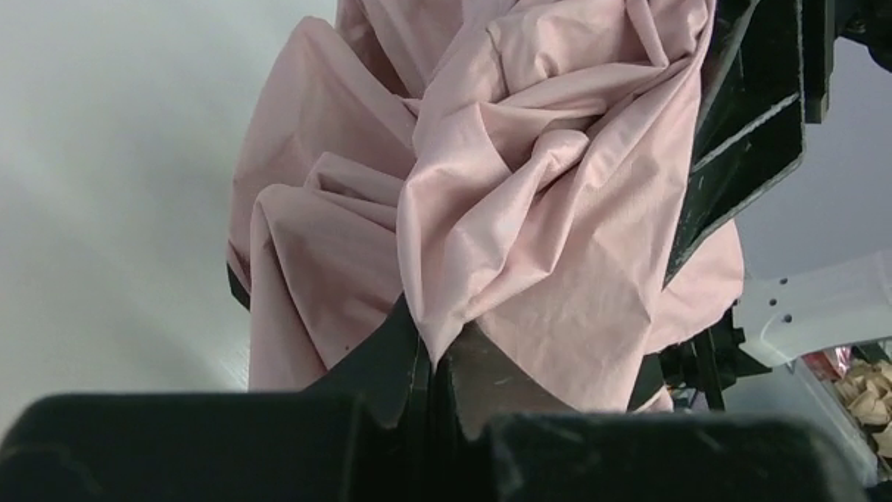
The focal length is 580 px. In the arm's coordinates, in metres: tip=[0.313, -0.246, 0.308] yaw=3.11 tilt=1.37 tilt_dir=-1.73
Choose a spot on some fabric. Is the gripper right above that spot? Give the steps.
Fabric: at (474, 155)
Going straight down, the gripper lands at: (427, 295)
Gap right in the picture ≈ -0.009 m (as if seen from straight overhead; perspective puts the point's pixel right of the landing spot)
Gap up in the picture ≈ 0.022 m
Picture right, in the arm's axes = (cos(yaw), sin(yaw)) = (cos(3.11), sin(3.11)) = (-1.000, 0.032)
Picture up, in the arm's axes = (-sin(yaw), cos(yaw)) = (-0.032, -1.000)
Move = gap right × picture right + gap up × picture up = -0.009 × (-1.000, 0.032) + 0.022 × (-0.032, -1.000) = (0.008, -0.022) m
New position = tip + move = (0.313, -0.246) + (0.008, -0.022) = (0.321, -0.268) m
Distance to move = √(0.008² + (-0.022)²) = 0.023 m
Lined up (within 0.02 m)? 0.023 ≥ 0.02, so no
